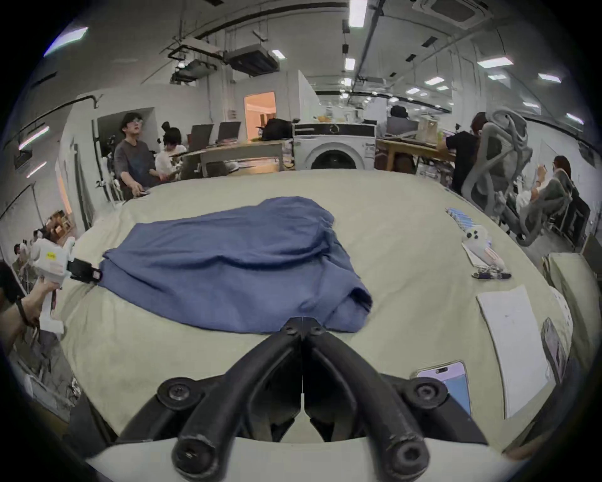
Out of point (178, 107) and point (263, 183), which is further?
point (178, 107)

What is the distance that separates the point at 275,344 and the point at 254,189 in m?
0.657

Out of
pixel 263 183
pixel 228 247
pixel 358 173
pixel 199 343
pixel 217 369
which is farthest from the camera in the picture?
pixel 358 173

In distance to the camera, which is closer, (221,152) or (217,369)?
(217,369)

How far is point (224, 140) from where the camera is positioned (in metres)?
1.283

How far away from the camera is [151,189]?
1019mm

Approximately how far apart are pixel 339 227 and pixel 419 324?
0.815 feet

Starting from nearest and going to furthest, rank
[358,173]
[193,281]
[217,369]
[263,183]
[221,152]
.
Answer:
[217,369]
[193,281]
[263,183]
[358,173]
[221,152]

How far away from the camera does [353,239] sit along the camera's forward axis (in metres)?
0.337

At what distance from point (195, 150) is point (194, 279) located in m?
1.358

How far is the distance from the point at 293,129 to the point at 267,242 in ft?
3.613

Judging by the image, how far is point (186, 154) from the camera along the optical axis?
3.596ft

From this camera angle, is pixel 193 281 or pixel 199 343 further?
pixel 193 281

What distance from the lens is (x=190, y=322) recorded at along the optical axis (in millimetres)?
194

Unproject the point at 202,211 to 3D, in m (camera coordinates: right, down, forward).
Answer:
(-0.317, -0.097, 0.512)

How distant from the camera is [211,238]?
0.365 meters

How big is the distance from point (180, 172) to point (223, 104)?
4.356 meters

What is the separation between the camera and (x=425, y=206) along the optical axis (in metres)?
0.476

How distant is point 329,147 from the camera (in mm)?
1128

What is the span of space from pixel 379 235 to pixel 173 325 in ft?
1.289

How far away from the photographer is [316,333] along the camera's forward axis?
8.3cm

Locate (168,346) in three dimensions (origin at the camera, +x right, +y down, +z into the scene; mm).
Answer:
(-169, 134, 160)

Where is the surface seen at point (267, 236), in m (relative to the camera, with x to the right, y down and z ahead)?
(-0.067, -0.010, 0.352)
